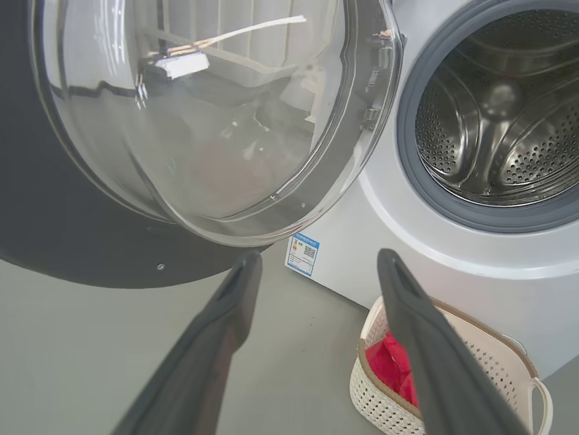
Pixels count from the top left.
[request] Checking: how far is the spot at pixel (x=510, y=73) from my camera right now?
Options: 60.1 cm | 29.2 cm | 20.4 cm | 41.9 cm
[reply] 60.1 cm
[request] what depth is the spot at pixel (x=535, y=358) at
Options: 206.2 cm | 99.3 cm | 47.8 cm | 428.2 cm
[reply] 47.8 cm
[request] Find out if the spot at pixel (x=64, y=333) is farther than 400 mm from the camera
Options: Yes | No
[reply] Yes
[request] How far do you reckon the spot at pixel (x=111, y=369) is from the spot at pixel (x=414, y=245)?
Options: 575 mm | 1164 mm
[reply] 575 mm
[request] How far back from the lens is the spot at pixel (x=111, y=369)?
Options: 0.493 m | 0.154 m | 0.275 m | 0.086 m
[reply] 0.493 m
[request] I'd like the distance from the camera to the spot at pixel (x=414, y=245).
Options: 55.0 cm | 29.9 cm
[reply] 55.0 cm
